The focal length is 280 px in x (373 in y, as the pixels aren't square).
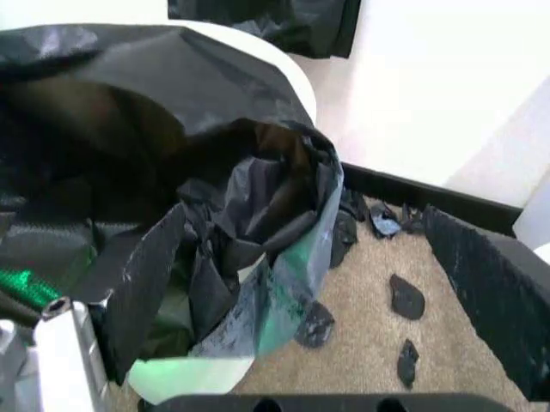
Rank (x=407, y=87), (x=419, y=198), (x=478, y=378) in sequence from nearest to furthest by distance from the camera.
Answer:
(x=478, y=378), (x=407, y=87), (x=419, y=198)

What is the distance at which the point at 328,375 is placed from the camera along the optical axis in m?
0.39

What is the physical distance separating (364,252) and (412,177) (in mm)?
165

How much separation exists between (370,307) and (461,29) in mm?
352

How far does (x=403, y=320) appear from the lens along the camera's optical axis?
44.1 cm

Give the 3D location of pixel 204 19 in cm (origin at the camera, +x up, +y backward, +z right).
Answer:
(21.3, -41.9, -10.2)

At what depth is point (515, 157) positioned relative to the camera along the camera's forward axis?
1.631 feet

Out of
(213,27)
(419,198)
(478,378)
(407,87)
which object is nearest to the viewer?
(213,27)

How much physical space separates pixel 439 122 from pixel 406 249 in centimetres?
18.2

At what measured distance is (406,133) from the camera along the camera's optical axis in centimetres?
52.2

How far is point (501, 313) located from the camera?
0.08 meters

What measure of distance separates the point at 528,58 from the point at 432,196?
0.724ft

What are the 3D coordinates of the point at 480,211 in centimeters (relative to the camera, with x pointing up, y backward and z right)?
(-0.5, -56.3, 42.5)

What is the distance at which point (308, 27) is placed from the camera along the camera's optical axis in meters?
0.40

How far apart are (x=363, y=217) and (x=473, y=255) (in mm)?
486

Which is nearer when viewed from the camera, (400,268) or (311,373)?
(311,373)

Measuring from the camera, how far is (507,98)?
0.45 m

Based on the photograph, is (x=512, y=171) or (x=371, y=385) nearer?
(x=371, y=385)

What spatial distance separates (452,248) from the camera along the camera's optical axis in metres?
0.10

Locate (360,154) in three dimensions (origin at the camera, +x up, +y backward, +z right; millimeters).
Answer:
(81, -565, 179)

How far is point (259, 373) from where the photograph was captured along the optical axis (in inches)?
14.96

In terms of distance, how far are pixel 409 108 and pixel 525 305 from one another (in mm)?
487

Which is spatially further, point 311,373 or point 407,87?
point 407,87
